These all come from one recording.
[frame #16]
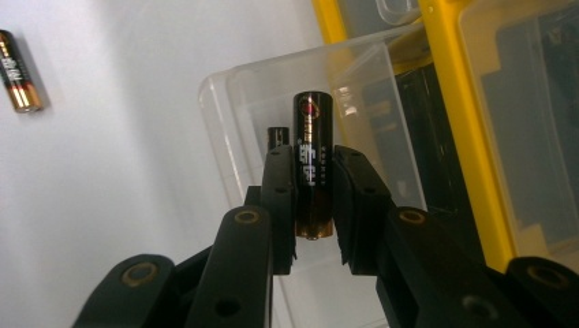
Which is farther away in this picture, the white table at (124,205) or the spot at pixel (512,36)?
white table at (124,205)
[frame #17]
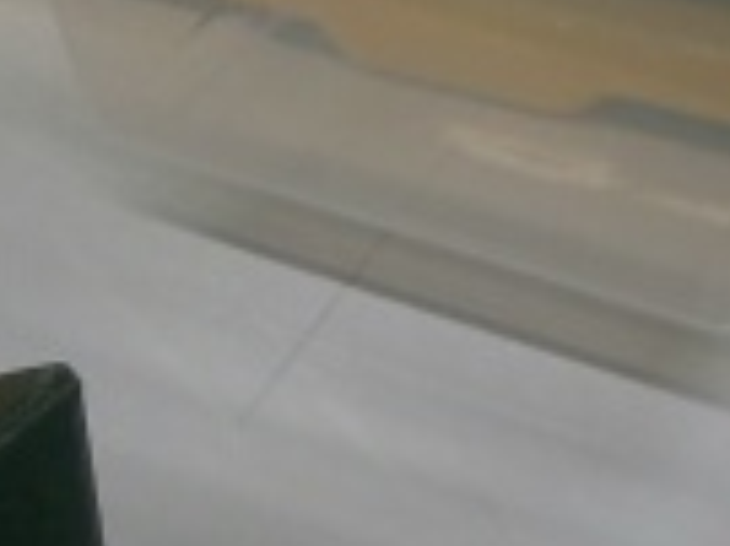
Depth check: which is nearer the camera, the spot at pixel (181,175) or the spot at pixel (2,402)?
spot at pixel (2,402)
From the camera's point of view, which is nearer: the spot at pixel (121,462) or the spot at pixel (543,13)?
spot at pixel (543,13)
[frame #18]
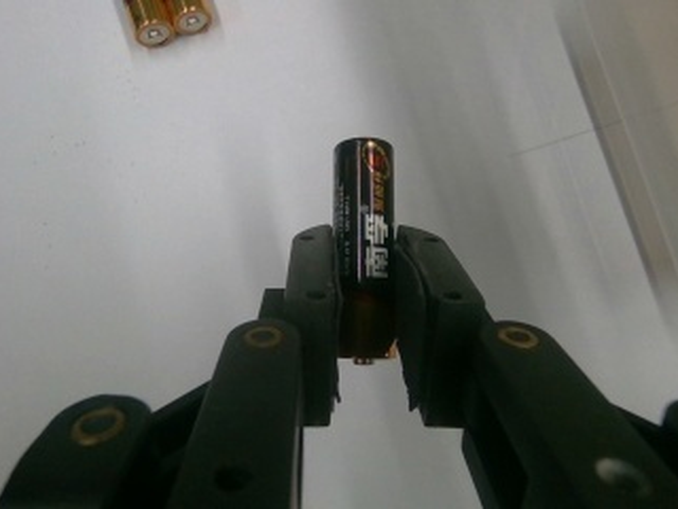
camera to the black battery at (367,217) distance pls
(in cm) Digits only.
10.1
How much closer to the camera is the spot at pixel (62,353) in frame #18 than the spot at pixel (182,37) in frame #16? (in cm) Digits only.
5.4
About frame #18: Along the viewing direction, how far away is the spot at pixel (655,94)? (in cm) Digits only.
17.8
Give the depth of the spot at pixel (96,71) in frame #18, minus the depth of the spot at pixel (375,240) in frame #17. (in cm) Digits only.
-5.3
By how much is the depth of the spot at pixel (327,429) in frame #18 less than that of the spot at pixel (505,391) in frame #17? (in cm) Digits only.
2.8
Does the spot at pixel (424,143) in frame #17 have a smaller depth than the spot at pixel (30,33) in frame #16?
Yep.
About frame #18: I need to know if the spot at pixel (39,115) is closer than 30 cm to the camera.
Yep.
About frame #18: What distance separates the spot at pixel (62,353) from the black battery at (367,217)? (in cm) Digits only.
11.9
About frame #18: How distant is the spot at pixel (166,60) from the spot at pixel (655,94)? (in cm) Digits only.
18.5
